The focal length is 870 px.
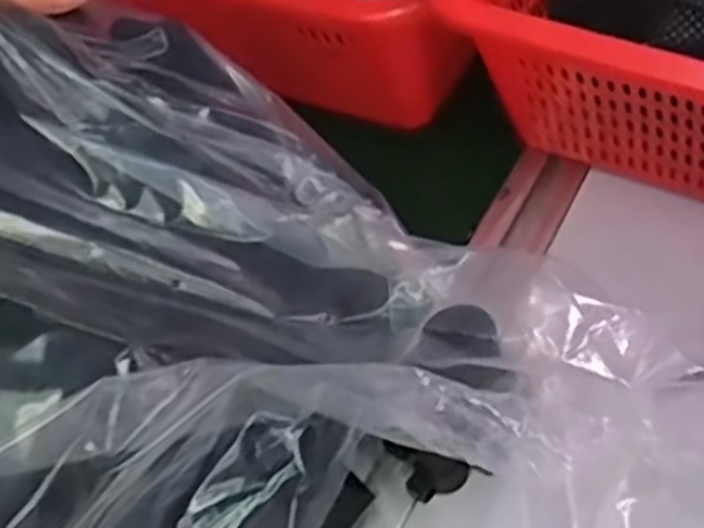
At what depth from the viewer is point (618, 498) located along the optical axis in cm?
33.3

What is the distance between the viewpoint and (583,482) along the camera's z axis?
1.102ft

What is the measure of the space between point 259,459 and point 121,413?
0.054m

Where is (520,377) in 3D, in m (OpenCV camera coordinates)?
(0.068, 0.046, 0.344)

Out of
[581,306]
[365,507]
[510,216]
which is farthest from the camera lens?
[510,216]

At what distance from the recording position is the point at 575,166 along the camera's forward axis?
46.5 centimetres

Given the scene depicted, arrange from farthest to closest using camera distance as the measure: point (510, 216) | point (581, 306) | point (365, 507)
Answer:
point (510, 216), point (365, 507), point (581, 306)

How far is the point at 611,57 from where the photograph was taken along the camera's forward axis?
13.86 inches

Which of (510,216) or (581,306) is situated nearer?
(581,306)

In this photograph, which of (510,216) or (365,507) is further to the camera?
(510,216)

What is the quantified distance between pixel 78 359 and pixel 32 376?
1.4 centimetres

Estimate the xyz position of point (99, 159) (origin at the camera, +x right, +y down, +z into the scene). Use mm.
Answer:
(-81, -36, 322)

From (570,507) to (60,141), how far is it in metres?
0.226

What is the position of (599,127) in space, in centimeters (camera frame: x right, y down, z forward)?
(12.5, -6.9, 42.4)

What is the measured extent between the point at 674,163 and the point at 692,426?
5.74 inches

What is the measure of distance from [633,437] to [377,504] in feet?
0.369

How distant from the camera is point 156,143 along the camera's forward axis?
1.114 feet

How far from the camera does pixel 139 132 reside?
1.116ft

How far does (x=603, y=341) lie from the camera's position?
0.306 meters

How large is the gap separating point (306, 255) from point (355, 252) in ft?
0.064

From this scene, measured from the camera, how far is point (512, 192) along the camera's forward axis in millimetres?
469

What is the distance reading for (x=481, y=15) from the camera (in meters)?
0.375
